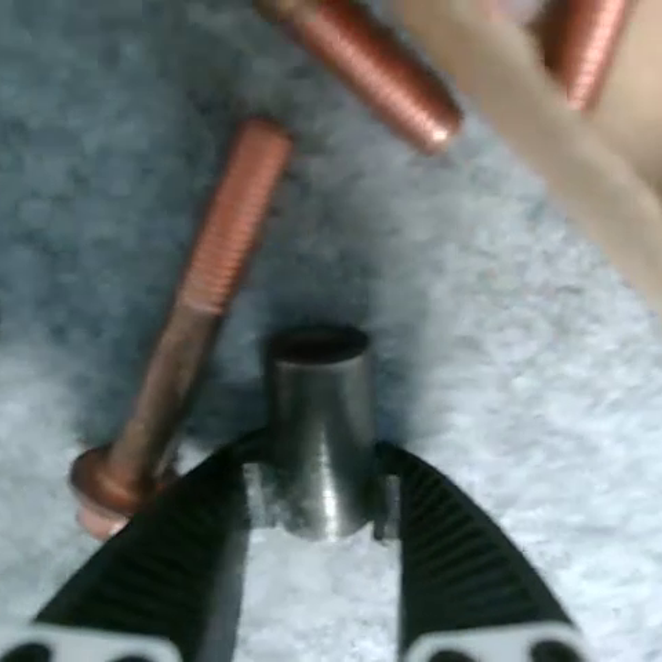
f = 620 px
### How long is the short dark metal sleeve near <322, 406> from one end to the other? Answer in metres. Just the number.
0.036

### With the gripper opened to 0.04 metres, will the short dark metal sleeve near <322, 406> fit between the fingers? (Y/N)
Y

### How far from the long copper-coloured bolt near <193, 317> is the short dark metal sleeve near <322, 406>? Answer in metres. Just the number.
0.026

